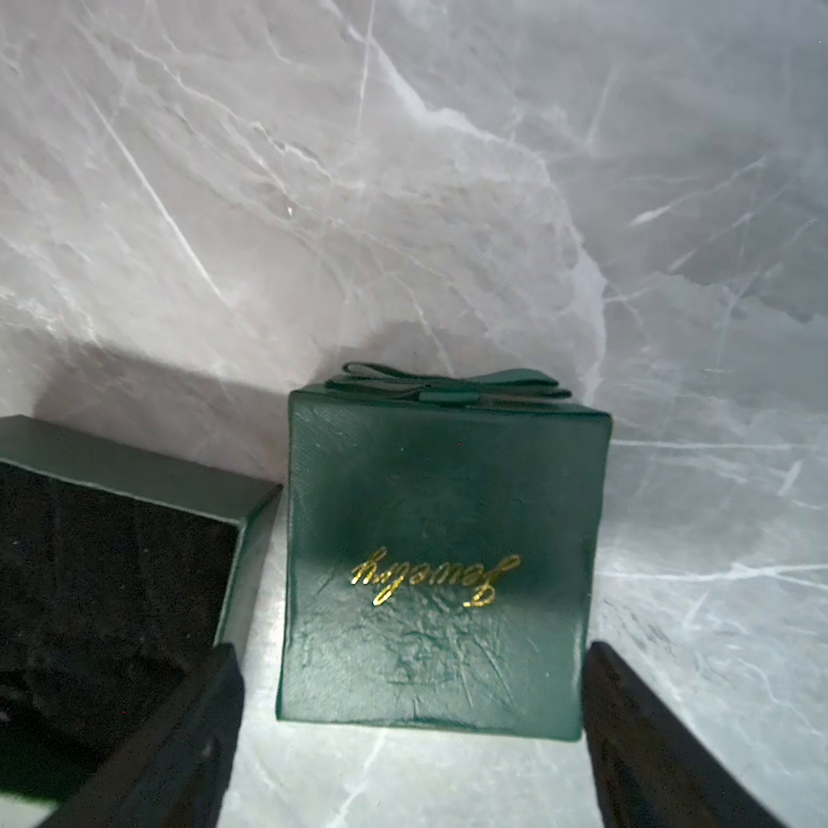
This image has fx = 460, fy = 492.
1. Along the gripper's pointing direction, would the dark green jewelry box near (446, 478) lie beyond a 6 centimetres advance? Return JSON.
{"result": false}
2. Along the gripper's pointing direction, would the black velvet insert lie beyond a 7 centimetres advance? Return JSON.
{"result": false}
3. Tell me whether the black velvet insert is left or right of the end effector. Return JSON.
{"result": "left"}
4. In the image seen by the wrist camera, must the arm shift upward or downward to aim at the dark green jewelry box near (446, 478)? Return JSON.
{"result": "up"}
